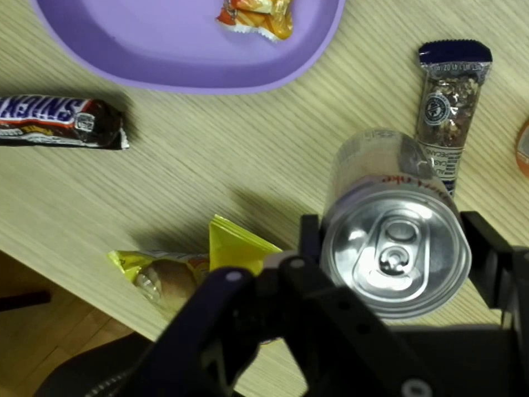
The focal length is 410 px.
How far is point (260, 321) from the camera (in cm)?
11.7
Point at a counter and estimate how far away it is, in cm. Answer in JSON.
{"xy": [178, 180], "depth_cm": 30.4}
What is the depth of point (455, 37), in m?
0.261
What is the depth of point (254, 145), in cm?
29.2
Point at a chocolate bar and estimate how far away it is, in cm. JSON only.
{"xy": [34, 120], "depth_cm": 26.0}
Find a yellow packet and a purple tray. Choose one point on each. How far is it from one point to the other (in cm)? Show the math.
Yellow packet: pixel (178, 274), depth: about 27.7 cm
Purple tray: pixel (146, 36), depth: about 26.4 cm
Gap across the image: about 15.8 cm
Depth gap = 27.7 - 26.4 = 1.3 cm
Total distance = sqrt(gap across the image^2 + depth gap^2) = sqrt(15.8^2 + 1.3^2) = 15.9 cm
